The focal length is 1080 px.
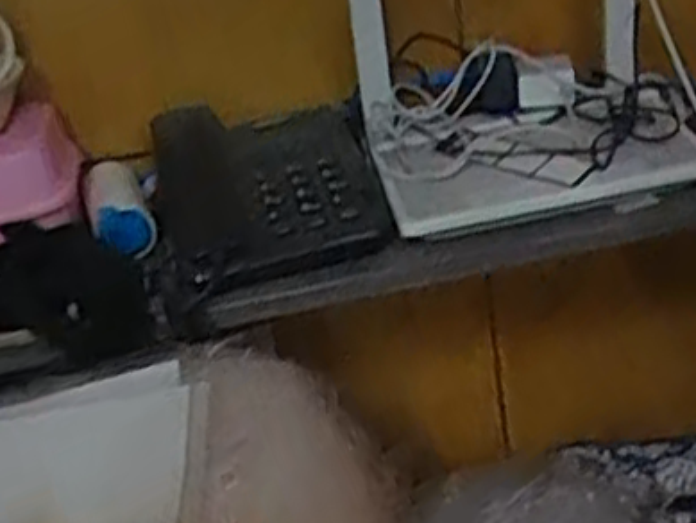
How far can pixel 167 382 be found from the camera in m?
0.65

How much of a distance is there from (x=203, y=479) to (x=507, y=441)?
1.740 ft

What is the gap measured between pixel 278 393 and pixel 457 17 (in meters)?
0.41

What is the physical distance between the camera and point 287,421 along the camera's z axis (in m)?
0.60

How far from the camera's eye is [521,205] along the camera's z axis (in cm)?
75.0

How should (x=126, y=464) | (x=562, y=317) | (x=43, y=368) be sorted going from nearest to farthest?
(x=126, y=464) → (x=43, y=368) → (x=562, y=317)

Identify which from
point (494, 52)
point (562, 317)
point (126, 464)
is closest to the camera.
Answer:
point (126, 464)

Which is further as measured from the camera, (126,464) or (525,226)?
(525,226)

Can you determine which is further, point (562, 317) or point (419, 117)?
point (562, 317)

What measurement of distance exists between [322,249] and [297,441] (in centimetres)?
18.6

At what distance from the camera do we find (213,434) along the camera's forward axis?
0.62 meters

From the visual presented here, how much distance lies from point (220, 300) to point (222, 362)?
8.4cm

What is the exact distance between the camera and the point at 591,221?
2.475 ft

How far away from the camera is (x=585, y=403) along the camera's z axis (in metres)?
1.03

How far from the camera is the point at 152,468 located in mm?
621

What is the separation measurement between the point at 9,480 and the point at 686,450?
0.66 meters

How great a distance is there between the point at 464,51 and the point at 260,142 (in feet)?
0.65

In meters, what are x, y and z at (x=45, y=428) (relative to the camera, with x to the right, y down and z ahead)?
(-0.181, 0.100, 0.642)

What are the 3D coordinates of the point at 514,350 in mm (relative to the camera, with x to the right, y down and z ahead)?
(153, 82, 994)

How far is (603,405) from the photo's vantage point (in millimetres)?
1036

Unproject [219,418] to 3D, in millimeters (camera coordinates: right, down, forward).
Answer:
(-75, 91, 622)

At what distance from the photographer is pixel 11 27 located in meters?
0.76

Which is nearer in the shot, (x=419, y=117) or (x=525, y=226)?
(x=525, y=226)
